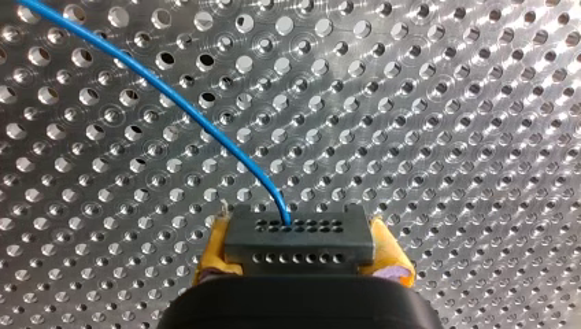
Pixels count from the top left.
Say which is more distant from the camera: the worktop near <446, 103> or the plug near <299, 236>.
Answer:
The worktop is the more distant one.
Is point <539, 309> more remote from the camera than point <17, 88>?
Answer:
yes
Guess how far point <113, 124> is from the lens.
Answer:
22.5 centimetres or so.
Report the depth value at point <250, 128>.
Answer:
23.5 centimetres.
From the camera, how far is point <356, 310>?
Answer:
Approximately 7.6 centimetres.
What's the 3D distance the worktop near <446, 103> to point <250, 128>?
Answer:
Somewhere around 11.5 centimetres.
